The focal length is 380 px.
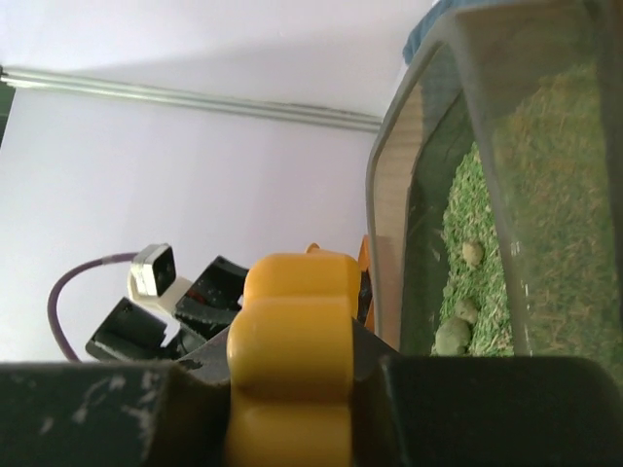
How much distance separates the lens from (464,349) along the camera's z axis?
12.07 inches

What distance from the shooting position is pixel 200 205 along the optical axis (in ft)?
3.027

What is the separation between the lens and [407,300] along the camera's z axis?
36.3cm

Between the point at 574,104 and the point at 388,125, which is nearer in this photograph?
the point at 574,104

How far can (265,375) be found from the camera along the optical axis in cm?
5.5

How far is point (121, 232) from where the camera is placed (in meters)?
0.899

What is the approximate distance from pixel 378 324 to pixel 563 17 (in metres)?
0.256

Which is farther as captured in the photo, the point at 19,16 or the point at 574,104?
the point at 19,16

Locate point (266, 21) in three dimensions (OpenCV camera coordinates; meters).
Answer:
(-0.081, -0.386, 0.680)

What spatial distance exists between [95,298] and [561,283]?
3.145 ft

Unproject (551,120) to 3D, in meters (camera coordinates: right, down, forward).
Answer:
(0.093, -0.045, 0.146)

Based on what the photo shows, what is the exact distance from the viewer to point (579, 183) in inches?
5.41

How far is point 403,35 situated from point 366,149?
330 mm

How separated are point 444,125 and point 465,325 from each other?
17.0 centimetres

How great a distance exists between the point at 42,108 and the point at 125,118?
0.203 metres

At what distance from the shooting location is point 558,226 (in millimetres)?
135

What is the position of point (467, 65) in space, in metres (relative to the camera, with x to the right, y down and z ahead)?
(0.068, -0.074, 0.163)

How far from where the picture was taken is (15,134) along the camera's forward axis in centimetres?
91.7

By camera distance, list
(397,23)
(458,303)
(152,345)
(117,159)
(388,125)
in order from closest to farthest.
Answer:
(388,125) < (458,303) < (152,345) < (397,23) < (117,159)

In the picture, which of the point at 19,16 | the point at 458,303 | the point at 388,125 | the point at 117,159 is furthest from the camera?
the point at 117,159

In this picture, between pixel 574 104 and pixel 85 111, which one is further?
pixel 85 111

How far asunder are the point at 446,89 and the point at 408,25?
0.456m

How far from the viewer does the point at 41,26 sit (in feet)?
2.470
